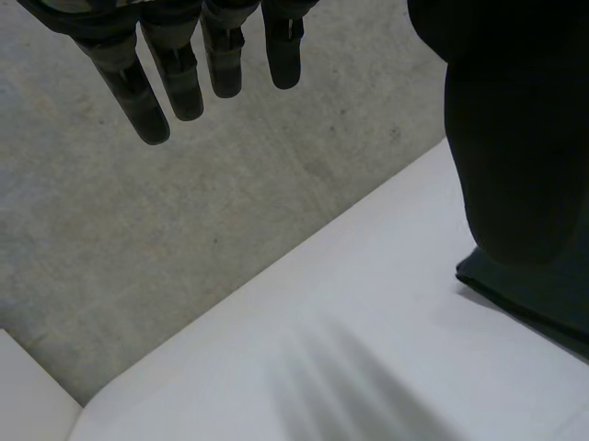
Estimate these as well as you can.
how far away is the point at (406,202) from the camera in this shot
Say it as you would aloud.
Sixty centimetres
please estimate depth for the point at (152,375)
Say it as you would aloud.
Fifty-seven centimetres
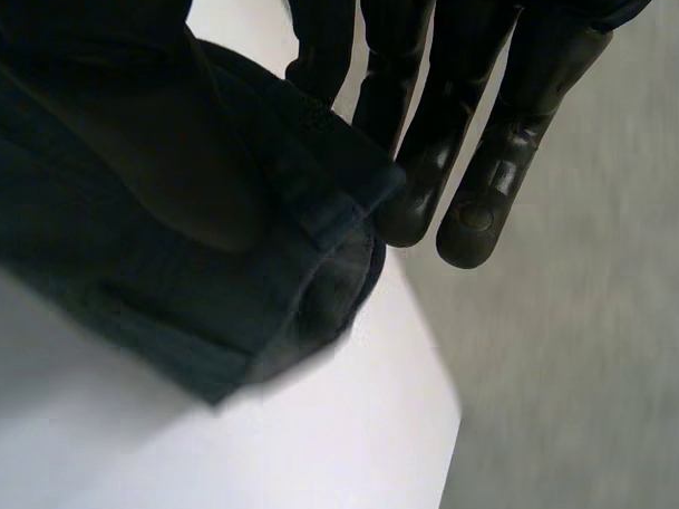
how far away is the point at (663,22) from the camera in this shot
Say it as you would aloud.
Fifty-two centimetres
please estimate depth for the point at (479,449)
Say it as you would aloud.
Seventy-two centimetres
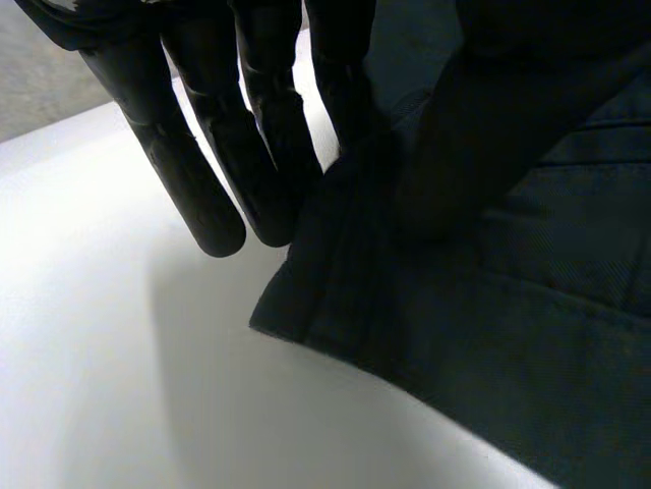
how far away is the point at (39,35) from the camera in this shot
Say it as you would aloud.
Forty-three centimetres
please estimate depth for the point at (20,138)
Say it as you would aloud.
Forty-six centimetres
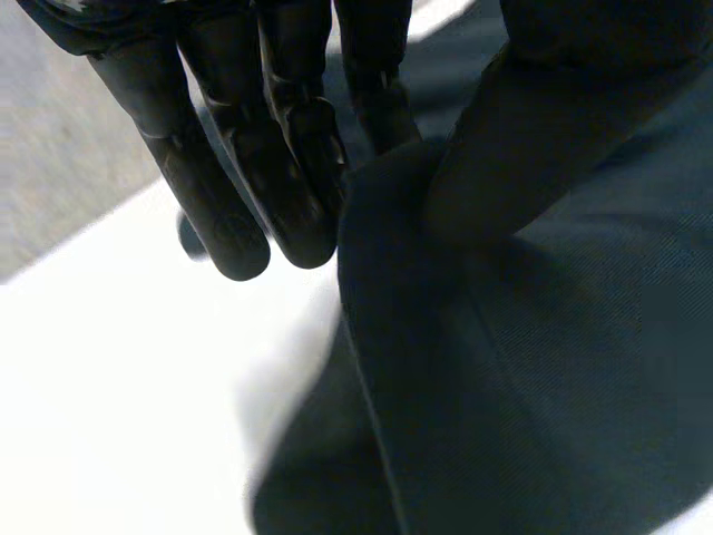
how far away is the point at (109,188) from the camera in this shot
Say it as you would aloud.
Fifty-four centimetres
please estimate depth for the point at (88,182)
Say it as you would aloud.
Fifty-three centimetres
